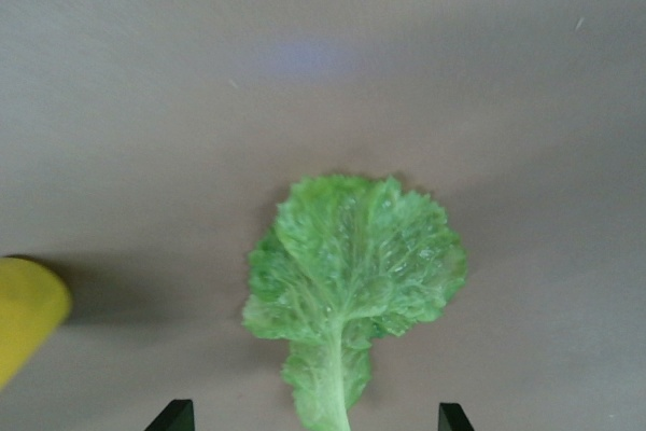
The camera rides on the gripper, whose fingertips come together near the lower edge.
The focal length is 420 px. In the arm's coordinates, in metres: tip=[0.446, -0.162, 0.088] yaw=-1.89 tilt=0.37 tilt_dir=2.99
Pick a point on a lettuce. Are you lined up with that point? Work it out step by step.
Lettuce: pixel (360, 259)
Where the gripper would land: (317, 309)
Offset right in the image ≈ 0.023 m
Offset up in the image ≈ 0.030 m
Image right, in the arm's axes = (cos(yaw), sin(yaw)) = (cos(-1.89), sin(-1.89)) = (-0.314, -0.949)
Image up, in the arm's axes = (-sin(yaw), cos(yaw)) = (0.949, -0.314)
Move = offset right * image right + offset up * image up = 0.023 * (-0.314, -0.949) + 0.030 * (0.949, -0.314) = (0.021, -0.031) m
Goal = tip + move = (0.446, -0.162) + (0.021, -0.031) = (0.467, -0.193) m
Length of the move = sqrt(0.021^2 + (-0.031)^2) = 0.037 m
Lined up (within 0.02 m)? 0.037 >= 0.02, so no
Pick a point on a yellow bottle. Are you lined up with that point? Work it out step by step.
Yellow bottle: pixel (34, 296)
Where the gripper would land: (317, 309)
Offset right in the image ≈ -0.142 m
Offset up in the image ≈ 0.017 m
Image right, in the arm's axes = (cos(yaw), sin(yaw)) = (cos(-1.89), sin(-1.89)) = (-0.314, -0.949)
Image up, in the arm's axes = (-sin(yaw), cos(yaw)) = (0.949, -0.314)
Move = offset right * image right + offset up * image up = -0.142 * (-0.314, -0.949) + 0.017 * (0.949, -0.314) = (0.061, 0.129) m
Goal = tip + move = (0.446, -0.162) + (0.061, 0.129) = (0.507, -0.033) m
Length of the move = sqrt(0.061^2 + 0.129^2) = 0.143 m
Lined up (within 0.02 m)? 0.143 >= 0.02, so no
